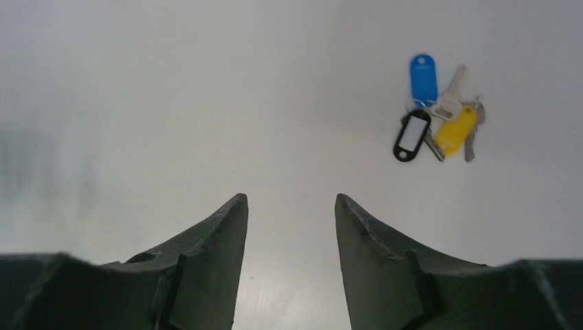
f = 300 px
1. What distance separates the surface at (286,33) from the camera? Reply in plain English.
Estimated at 28.5 centimetres.
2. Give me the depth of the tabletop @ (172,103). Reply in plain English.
It's roughly 29.7 centimetres from the lens.
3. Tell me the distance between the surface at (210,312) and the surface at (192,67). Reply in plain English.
Straight line: 26.7 centimetres.
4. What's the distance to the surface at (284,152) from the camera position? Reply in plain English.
The surface at (284,152) sits about 28.4 centimetres away.
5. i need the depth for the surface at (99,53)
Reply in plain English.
That's 30.7 centimetres.
